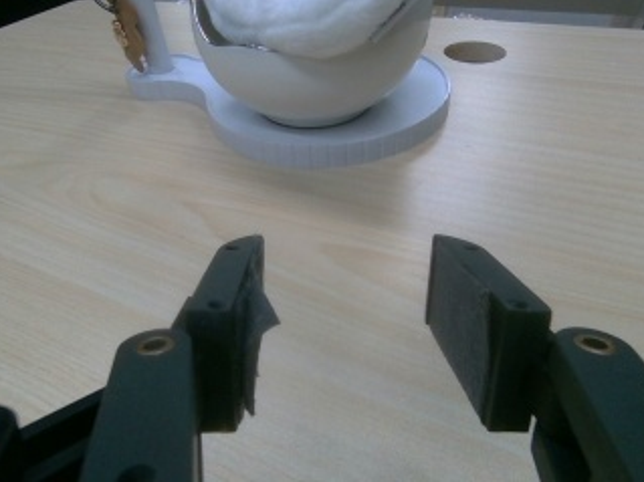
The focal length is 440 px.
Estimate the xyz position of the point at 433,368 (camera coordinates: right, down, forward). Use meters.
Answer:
(0.040, 0.046, 0.160)

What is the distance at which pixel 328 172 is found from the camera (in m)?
0.252

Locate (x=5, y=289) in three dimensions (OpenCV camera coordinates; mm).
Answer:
(-151, 23, 203)

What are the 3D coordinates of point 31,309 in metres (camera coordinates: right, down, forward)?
(-0.131, 0.031, 0.193)

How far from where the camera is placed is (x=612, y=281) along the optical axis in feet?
0.597

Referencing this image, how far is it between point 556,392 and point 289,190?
0.189 m

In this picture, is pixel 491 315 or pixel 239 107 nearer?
pixel 491 315

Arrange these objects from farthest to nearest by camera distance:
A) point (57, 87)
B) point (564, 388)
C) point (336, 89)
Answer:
point (57, 87) → point (336, 89) → point (564, 388)

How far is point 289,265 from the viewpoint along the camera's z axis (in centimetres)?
20.2

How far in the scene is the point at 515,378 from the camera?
7.5cm

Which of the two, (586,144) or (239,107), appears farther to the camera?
(239,107)

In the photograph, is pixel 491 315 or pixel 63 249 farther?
pixel 63 249

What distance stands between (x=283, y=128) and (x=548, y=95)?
184 mm

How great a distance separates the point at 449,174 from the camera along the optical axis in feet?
0.799

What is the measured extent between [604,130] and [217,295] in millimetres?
278

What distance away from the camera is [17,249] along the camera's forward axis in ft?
0.731

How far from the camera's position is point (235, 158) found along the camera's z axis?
0.887 ft

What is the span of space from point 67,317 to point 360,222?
14.1 cm

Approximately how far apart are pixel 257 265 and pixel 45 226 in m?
0.197

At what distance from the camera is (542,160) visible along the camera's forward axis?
24.8cm

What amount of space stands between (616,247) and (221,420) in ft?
0.630

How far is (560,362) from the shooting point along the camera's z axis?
0.221ft

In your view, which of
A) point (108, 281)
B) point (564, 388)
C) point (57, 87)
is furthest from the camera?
point (57, 87)
